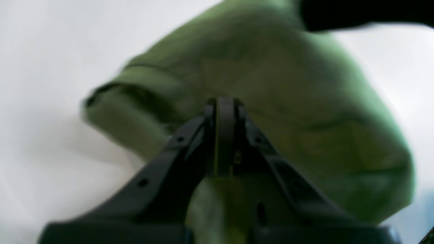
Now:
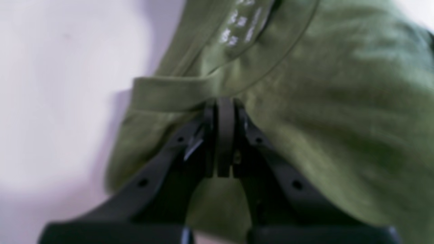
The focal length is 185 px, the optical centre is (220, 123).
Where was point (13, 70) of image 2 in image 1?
[66, 67]
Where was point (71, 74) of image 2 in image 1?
[100, 67]
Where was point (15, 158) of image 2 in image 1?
[67, 120]
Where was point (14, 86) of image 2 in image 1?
[66, 77]
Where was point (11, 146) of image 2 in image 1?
[64, 114]
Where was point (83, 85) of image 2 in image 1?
[108, 73]
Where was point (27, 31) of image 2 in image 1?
[73, 42]
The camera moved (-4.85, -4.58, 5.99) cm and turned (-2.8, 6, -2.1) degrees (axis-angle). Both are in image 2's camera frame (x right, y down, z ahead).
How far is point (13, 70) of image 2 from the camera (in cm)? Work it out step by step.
Same point in image 1: (66, 67)
Lens distortion: too large to triangulate
Depth ≈ 14.2 cm
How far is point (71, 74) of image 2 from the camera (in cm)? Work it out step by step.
Same point in image 1: (100, 67)
Lens distortion: small
With the camera's turn undone = (100, 67) rotated by (2.8, -6, 2.1) degrees = (70, 47)
Parallax in y = 47 − 74 = -27 px
Pixels from centre = 47 − 123 = -76 px
Depth = (focal length × move down − pixels from centre × move ahead) / parallax = (185 × (-4.58) − (-76) × 5.99) / (-27) = (-847.3 − (-455.24)) / (-27) = -392.06 / (-27) = 14.5 cm
